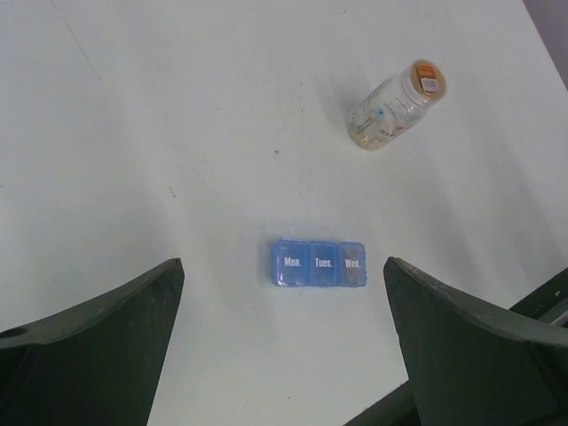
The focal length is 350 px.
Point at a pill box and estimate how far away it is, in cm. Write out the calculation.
Pixel: (300, 264)
Edges: (270, 262), (365, 264)
Apparent size = √((365 − 270)² + (264 − 262)²) = 95 px
Physical size ≈ 8.6 cm
Distance from the camera = focal length × physical size / apparent size = 350 × 8.6 / 95 = 31.7 cm
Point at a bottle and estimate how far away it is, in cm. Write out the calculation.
Pixel: (395, 106)
Edges: (357, 143), (437, 67)
Apparent size = √((437 − 357)² + (143 − 67)²) = 110 px
Physical size ≈ 10.0 cm
Distance from the camera = focal length × physical size / apparent size = 350 × 10.0 / 110 = 31.8 cm
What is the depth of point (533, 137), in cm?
48.3
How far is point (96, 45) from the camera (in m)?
0.29
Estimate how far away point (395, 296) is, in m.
0.14
